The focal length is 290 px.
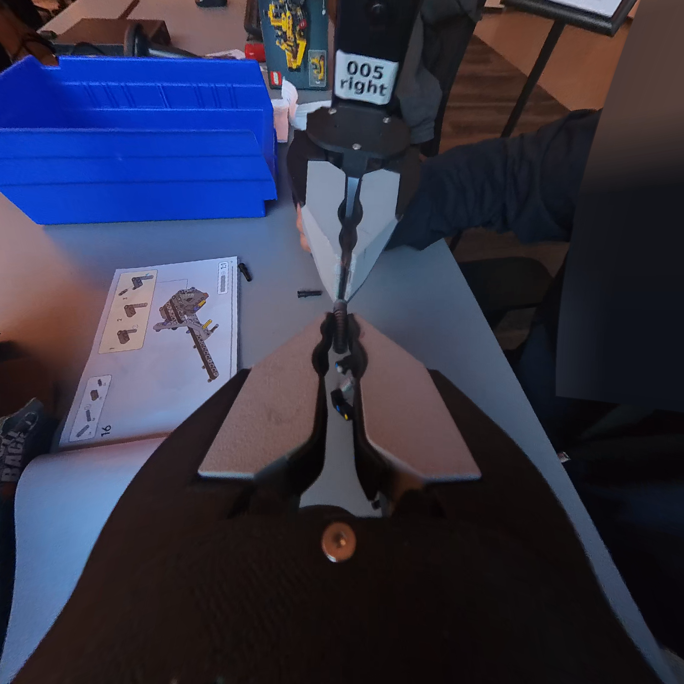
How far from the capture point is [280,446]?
0.231 feet

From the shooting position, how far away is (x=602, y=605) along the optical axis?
4.6 centimetres

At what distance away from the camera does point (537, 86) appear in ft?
9.477

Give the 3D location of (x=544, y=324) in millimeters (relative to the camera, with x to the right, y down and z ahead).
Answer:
(225, -19, 319)

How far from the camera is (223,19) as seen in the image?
32.78 inches

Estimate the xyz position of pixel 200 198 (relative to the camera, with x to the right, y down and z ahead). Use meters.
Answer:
(-0.165, -0.167, 0.333)

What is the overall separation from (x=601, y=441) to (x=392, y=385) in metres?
0.260

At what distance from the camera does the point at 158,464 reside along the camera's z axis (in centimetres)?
6.6

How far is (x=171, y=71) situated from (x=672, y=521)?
2.257 ft

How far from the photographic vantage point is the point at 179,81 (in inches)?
15.44

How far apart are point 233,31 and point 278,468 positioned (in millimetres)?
1158

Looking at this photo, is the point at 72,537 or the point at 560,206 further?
the point at 560,206

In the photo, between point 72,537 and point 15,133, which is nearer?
point 72,537

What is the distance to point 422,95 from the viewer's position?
2.519 ft

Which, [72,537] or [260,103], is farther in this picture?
[260,103]

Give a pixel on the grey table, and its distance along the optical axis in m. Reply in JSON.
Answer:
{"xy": [399, 296], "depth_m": 0.312}

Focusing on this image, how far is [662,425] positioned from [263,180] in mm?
420

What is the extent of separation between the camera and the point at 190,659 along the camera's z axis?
3.8 cm

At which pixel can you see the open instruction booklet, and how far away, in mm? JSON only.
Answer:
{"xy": [166, 344], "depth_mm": 265}

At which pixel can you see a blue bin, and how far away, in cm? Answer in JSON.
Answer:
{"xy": [136, 148], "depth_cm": 27.8}
